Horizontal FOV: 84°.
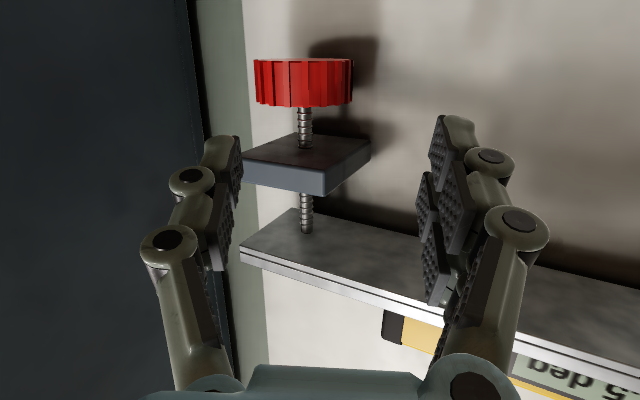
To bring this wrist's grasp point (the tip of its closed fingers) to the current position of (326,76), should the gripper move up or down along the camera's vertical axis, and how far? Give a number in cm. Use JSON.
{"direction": "up", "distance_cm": 4.8}

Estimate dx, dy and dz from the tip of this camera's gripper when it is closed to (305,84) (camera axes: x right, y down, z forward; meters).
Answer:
(-0.013, -0.044, 0.032)

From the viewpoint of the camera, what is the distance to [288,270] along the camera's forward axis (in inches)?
8.34

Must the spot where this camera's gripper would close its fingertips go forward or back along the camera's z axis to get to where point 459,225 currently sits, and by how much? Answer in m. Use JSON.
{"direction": "back", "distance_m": 0.048}

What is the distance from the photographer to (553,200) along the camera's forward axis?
0.202m

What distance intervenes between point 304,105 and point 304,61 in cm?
2.1

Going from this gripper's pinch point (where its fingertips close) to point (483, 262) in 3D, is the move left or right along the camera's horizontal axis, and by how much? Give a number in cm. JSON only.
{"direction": "right", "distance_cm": 3.1}

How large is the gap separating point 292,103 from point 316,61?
24 mm

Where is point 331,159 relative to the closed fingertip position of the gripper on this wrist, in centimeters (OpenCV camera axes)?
(0.1, -0.9, 5.0)

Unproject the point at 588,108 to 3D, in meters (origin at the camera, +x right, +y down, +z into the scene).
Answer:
(0.135, -0.046, 0.180)

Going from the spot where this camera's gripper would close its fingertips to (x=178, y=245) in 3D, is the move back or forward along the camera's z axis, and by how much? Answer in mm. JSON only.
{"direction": "back", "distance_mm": 49}

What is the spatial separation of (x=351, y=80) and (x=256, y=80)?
2.06 inches

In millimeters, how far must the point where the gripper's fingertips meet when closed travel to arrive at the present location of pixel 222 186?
47

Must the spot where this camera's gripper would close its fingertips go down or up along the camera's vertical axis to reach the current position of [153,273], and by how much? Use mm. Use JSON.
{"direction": "down", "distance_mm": 33}

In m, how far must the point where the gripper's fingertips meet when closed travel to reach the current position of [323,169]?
0.034

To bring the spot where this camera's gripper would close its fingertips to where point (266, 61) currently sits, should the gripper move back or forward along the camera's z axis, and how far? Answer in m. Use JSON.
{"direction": "forward", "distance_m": 0.037}

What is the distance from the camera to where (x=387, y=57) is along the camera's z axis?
8.44 inches

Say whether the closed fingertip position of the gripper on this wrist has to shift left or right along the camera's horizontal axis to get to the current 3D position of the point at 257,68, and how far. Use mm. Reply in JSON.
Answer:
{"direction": "left", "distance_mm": 38}

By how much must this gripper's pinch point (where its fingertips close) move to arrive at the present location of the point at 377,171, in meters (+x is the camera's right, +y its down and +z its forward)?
(0.034, -0.006, 0.098)

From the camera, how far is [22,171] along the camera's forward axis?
0.625 feet
